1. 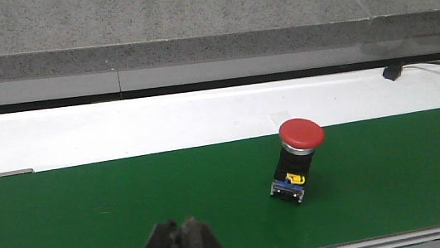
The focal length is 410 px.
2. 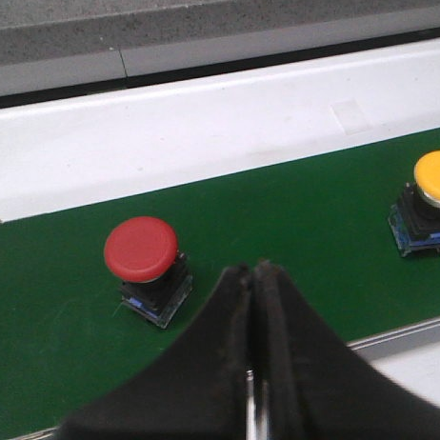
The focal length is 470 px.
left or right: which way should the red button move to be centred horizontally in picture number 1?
Left.
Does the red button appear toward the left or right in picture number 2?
Left.
